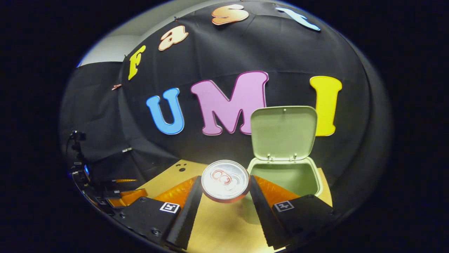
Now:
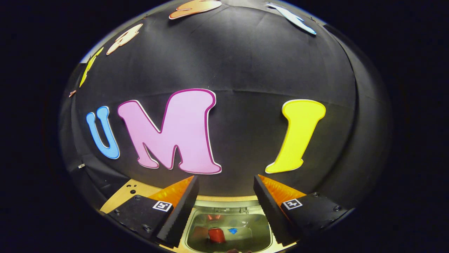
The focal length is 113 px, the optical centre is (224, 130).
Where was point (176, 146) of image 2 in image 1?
[241, 110]
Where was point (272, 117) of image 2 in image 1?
[305, 89]
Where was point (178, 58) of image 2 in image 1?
[238, 52]
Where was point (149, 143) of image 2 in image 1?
[218, 110]
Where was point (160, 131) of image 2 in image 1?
[229, 100]
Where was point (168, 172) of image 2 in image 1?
[227, 138]
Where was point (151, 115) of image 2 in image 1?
[222, 89]
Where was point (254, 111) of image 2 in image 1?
[293, 84]
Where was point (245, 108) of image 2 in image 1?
[286, 81]
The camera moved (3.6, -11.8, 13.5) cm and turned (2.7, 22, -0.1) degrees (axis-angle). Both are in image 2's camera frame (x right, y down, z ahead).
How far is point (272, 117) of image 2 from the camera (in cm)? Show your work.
Same point in image 1: (305, 89)
Lens distortion: too large to triangulate
Depth ≈ 25.7 cm
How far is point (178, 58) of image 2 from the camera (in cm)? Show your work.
Same point in image 1: (238, 52)
Lens distortion: too large to triangulate
Depth ≈ 20.3 cm
